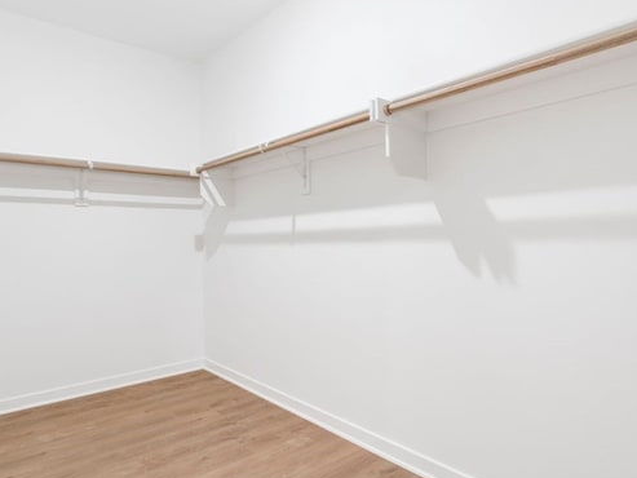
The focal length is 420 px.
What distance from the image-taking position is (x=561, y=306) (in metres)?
1.40

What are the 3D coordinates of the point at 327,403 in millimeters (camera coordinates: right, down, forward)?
(51, 895, 2313)

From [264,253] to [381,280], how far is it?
103 cm

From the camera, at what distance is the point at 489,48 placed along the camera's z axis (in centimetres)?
159

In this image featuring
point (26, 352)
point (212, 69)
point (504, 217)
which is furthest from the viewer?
point (212, 69)

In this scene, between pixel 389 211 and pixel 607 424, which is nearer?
pixel 607 424

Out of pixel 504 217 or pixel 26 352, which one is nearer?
pixel 504 217

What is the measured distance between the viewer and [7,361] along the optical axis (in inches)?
105

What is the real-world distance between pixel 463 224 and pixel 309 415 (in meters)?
1.43

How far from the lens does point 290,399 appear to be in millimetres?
2548

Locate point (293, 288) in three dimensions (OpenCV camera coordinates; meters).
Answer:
(-0.14, 0.30, 2.54)

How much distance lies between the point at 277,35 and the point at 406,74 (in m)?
1.16

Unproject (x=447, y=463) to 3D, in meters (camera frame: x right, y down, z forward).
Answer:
(0.53, 0.92, 1.74)

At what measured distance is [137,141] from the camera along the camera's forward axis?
318 cm

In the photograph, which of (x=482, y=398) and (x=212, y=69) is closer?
(x=482, y=398)

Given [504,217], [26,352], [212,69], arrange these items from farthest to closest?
[212,69]
[26,352]
[504,217]

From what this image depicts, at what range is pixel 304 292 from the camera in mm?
2464

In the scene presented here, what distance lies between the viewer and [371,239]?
2.06 m

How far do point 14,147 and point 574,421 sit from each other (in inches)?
128

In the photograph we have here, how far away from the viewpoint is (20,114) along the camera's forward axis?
273cm

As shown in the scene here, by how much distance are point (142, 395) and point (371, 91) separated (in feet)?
7.89

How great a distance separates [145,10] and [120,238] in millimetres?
1520

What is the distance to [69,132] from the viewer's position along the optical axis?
114 inches
